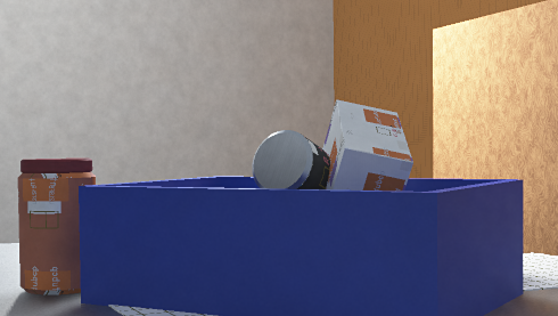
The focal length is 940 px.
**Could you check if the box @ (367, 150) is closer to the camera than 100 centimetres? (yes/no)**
Yes

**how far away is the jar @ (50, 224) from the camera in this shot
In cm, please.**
98.7

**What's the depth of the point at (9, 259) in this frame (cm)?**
131.7

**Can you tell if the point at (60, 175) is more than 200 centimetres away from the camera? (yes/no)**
No

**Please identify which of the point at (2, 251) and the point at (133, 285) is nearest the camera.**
point at (133, 285)

